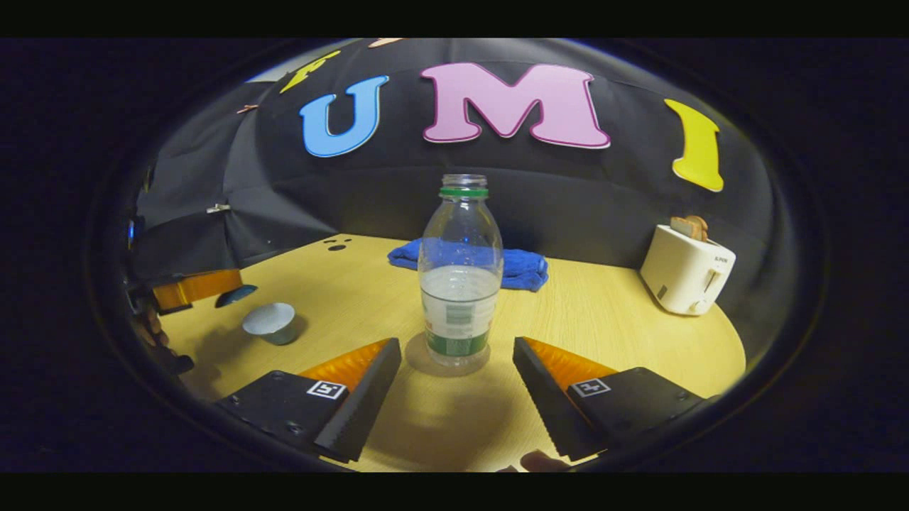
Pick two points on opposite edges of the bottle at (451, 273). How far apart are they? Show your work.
Actual size ≈ 6.9 cm
Opposite edges: (417, 273), (503, 273)
Size in the image = 503 − 417 = 86 px
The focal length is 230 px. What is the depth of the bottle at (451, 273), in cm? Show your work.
Depth = focal length × actual size / size in the image = 230 × 6.9 / 86 = 18.5 cm
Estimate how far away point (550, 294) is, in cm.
38.5
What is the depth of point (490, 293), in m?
0.181
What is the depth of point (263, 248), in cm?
68.0
